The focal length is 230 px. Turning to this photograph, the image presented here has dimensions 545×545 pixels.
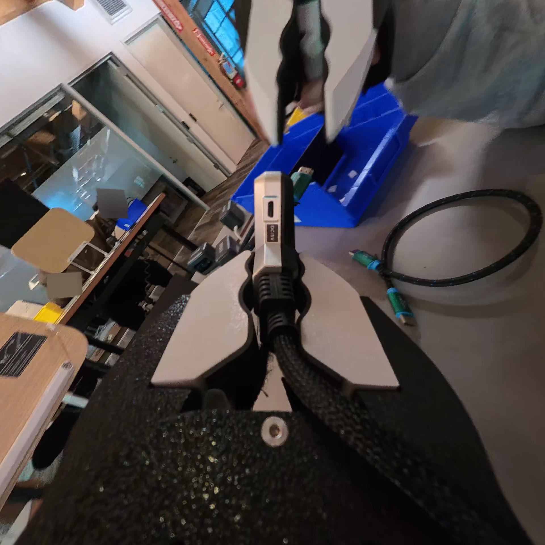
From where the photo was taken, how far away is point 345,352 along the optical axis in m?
0.071

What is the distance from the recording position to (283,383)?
0.273m

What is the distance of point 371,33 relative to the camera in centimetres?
11.8

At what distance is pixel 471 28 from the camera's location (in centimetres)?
18.7

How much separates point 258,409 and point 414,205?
0.326 meters

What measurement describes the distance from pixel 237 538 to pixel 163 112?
16.918ft

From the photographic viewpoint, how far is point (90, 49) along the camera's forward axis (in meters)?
3.226

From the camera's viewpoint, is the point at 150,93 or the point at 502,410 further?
the point at 150,93

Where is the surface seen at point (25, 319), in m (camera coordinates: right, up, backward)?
(-0.402, -0.076, -0.372)

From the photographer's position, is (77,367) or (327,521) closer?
(327,521)

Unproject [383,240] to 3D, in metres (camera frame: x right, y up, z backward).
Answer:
(0.143, 0.041, -0.296)

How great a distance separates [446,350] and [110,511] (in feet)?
0.752

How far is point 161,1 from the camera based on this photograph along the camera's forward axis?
8.687 ft

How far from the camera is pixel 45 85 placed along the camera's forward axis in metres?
2.901

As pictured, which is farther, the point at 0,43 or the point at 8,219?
the point at 0,43

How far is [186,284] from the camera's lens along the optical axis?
627 mm

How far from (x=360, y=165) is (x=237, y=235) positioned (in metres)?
0.349

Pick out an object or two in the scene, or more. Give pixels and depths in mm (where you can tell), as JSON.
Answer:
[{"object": "table", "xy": [442, 368]}, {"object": "silver adapter", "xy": [270, 224], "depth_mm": 104}]
